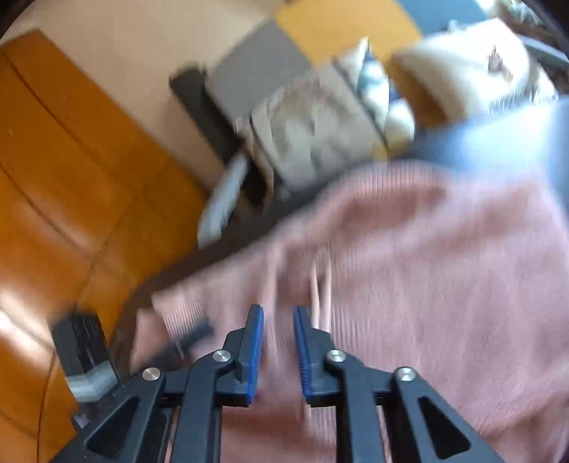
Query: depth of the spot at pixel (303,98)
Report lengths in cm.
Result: about 60 cm
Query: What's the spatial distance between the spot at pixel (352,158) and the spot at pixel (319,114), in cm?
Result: about 16 cm
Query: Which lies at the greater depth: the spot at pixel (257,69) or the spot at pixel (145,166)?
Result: the spot at pixel (145,166)
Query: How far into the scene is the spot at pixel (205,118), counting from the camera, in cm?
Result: about 87 cm
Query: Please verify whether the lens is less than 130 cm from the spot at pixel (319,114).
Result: yes
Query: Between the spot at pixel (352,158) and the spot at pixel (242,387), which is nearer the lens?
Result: the spot at pixel (242,387)
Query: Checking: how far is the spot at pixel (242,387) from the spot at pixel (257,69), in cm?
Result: about 87 cm
